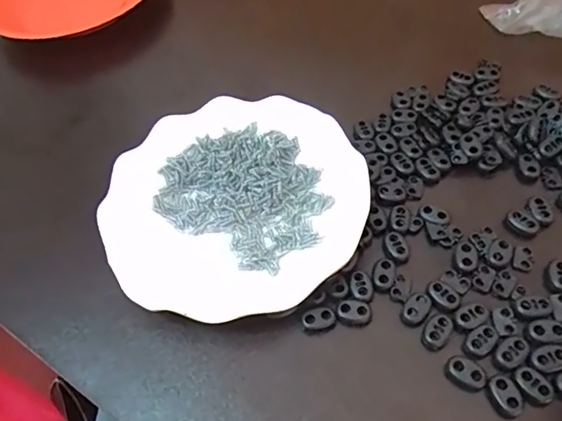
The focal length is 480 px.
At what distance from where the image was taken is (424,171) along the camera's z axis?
0.350 metres

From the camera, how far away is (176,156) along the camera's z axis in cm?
36.5

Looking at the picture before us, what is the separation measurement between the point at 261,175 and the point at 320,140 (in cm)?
5.2

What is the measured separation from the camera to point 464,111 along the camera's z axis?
14.84 inches

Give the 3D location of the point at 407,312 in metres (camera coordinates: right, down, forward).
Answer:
(0.077, 0.063, 0.291)

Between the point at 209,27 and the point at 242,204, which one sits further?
the point at 209,27

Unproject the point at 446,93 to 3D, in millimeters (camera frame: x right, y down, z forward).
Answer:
(136, -96, 389)

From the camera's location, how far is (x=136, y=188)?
344mm

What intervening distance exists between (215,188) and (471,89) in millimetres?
224

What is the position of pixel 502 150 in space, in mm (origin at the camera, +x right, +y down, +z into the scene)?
(162, -44, 349)

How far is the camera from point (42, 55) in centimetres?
47.7

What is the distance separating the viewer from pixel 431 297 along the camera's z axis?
296 mm

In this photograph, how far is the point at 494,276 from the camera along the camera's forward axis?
0.299 meters

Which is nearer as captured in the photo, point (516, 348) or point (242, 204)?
point (516, 348)

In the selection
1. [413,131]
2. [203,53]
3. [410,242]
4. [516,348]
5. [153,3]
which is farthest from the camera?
[203,53]

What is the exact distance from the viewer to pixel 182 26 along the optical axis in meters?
0.523

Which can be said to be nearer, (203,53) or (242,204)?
(242,204)

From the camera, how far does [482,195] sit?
340 mm

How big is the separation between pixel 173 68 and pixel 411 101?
0.282 m

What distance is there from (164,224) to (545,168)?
27.5cm

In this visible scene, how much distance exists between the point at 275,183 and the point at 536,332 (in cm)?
19.0

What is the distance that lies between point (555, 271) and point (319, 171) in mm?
165

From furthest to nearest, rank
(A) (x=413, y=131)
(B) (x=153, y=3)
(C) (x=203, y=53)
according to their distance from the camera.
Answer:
(C) (x=203, y=53) > (B) (x=153, y=3) > (A) (x=413, y=131)
